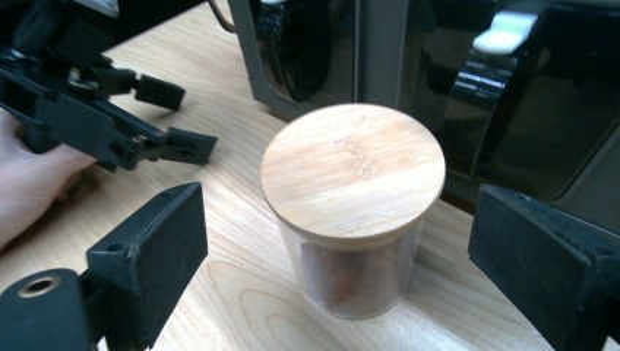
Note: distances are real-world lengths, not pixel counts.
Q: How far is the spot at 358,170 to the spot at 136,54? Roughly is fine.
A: 0.40 m
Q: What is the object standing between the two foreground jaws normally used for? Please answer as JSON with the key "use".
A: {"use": "storing and keeping small items or dry goods"}
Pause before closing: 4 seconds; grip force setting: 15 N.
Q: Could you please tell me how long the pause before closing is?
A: 4 seconds
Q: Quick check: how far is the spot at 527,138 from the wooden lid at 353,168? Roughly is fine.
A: 0.07 m
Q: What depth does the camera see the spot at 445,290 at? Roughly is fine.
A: 0.16 m
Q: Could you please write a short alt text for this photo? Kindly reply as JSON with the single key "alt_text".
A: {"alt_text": "A clear jar with a round wooden lid on a wood-grain surface, between two dark gripper jaws"}
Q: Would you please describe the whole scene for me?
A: A clear jar with a round wooden lid stands on a light wood-grain surface, with a dark gripper jaw on either side of it. Behind it are dark, boxy objects with glossy fronts. On the left, part of a hand is visible near another black gripper-like device.
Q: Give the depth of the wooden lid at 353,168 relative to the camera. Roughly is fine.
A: 0.12 m
